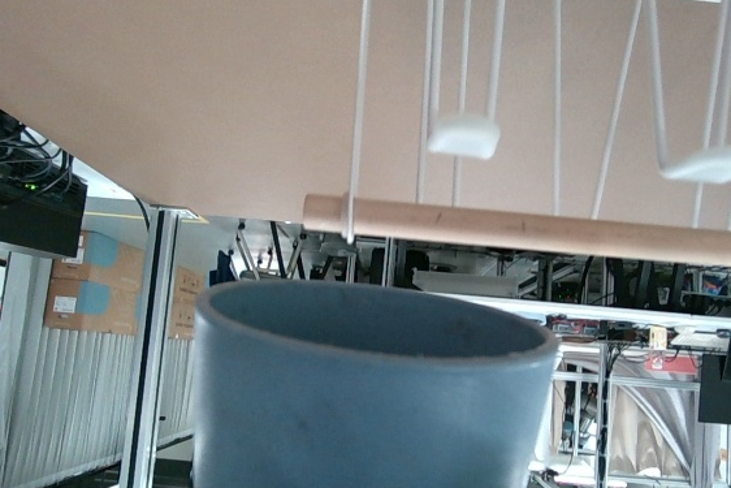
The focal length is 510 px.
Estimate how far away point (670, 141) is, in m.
0.48
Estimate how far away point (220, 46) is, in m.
0.38
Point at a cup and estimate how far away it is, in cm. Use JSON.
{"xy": [363, 447], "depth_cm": 7.6}
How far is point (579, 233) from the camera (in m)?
0.19
